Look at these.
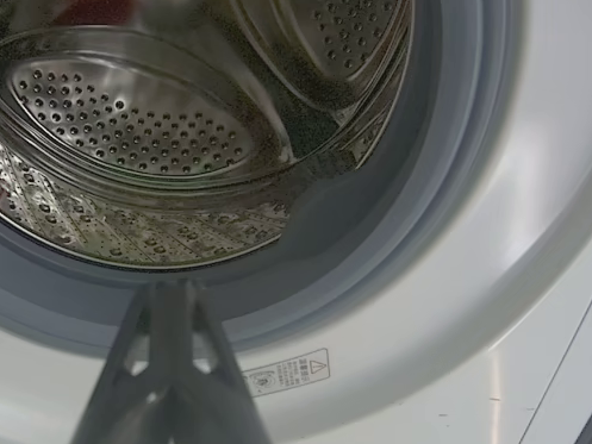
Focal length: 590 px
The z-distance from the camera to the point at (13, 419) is 368 mm.
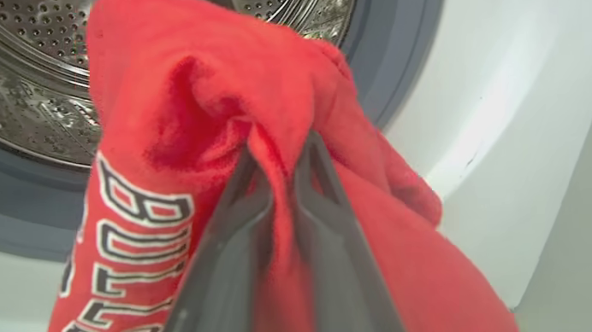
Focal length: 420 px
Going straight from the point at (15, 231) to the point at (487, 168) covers 328 mm.
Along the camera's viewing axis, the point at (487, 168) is 325 mm out.
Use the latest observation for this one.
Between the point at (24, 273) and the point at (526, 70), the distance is 362 mm.
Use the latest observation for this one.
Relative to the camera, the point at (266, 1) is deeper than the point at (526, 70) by 338 mm.
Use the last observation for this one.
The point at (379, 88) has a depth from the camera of 272 mm.
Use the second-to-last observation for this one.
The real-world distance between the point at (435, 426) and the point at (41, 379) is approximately 263 mm.
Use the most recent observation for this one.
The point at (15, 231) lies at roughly 262 mm from the camera.
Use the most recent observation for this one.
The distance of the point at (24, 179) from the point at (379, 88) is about 255 mm.
